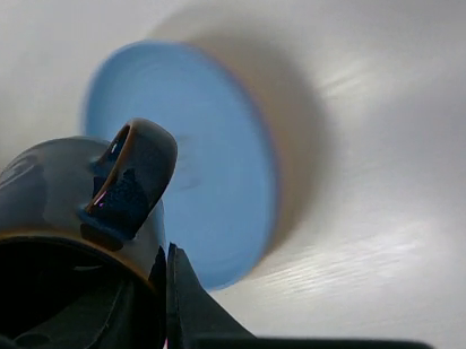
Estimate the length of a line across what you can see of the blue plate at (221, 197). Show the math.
Real size ~ 18.0 cm
Opposite edges: (118, 51), (267, 243)
Size in pixels = sqrt((267 - 118)**2 + (243 - 51)**2) = 243 px
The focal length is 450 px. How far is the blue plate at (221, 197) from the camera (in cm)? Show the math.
Depth = focal length * real size / size in pixels = 450 * 18.0 / 243 = 33.3 cm
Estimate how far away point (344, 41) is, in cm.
27.3
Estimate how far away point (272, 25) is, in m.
0.299
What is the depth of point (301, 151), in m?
0.310
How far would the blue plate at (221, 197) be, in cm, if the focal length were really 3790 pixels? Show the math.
Depth = focal length * real size / size in pixels = 3790 * 18.0 / 243 = 280.7 cm
